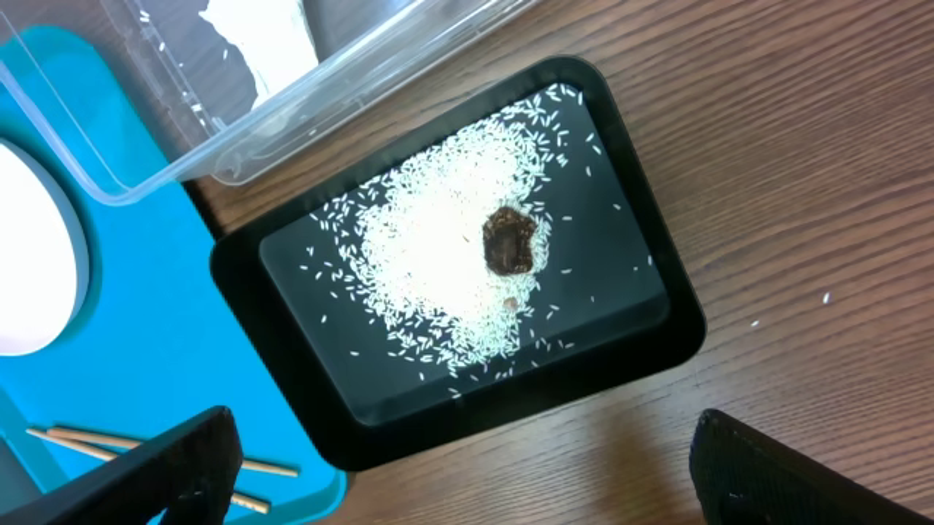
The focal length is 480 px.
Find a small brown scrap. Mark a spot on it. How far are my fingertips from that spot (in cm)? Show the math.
Where the fingertips would meet: at (462, 434), depth: about 9.5 cm
Small brown scrap: at (508, 239), depth: about 30.9 cm
Ahead = object depth - fingertip depth = 30.9 - 9.5 = 21.4 cm
Right of the fingertips: about 3.0 cm
Down from the fingertips: about -4.8 cm
Straight-line distance = sqrt(ahead^2 + right^2 + down^2) = sqrt(21.4^2 + 3.0^2 + (-4.8)^2) = 22.1 cm
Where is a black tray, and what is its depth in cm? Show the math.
Pixel: (641, 343)
Edge pixels: (274, 380), (652, 191)
Size in the image = sqrt((652 - 274)^2 + (380 - 191)^2) = 423 px
Real size: about 28.4 cm
Distance = focal length * real size / size in the image = 480 * 28.4 / 423 = 32.2 cm
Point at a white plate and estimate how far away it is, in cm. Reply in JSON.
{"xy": [29, 263], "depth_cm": 38.4}
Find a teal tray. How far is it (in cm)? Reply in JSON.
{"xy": [132, 363], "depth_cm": 39.7}
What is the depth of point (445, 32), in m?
0.282
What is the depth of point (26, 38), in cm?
33.4
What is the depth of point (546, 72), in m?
0.281
